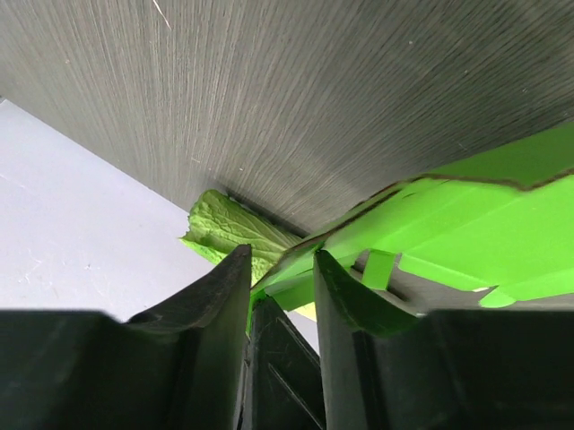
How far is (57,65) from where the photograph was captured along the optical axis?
34.2cm

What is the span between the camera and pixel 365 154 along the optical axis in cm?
22.4

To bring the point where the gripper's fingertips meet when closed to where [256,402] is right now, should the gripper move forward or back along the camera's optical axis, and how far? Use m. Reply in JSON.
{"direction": "forward", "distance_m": 0.045}

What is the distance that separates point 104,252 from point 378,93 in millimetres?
570

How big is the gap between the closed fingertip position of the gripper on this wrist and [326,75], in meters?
0.099

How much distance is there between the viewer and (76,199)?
0.602 m

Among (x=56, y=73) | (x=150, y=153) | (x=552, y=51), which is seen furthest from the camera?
(x=150, y=153)

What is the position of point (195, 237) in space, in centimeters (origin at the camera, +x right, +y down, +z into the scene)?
(-10.2, 2.6, 38.8)

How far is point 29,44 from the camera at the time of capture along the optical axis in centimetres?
33.1

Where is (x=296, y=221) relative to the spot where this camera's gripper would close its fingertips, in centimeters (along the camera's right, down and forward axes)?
(1.2, -1.0, 23.4)

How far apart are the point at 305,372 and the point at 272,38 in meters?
0.186

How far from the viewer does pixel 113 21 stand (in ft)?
0.770

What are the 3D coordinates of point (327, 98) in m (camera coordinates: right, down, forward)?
(0.022, -0.066, 0.197)

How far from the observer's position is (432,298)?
38.3 centimetres

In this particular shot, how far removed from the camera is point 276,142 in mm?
265

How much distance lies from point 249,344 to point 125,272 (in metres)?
0.479

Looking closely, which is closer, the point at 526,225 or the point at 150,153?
the point at 526,225

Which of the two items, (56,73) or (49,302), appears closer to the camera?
(56,73)

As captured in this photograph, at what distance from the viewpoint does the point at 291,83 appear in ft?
0.660

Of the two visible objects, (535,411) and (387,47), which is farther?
(387,47)

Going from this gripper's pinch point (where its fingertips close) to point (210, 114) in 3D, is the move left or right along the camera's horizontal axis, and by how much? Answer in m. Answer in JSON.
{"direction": "left", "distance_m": 0.059}

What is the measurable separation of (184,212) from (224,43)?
482mm

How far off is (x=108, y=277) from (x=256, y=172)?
0.412 metres

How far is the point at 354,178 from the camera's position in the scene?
0.254 metres

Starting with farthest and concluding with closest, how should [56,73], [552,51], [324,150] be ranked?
[56,73], [324,150], [552,51]

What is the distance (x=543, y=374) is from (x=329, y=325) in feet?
0.168

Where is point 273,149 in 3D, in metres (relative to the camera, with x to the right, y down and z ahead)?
(-0.012, -0.051, 0.276)
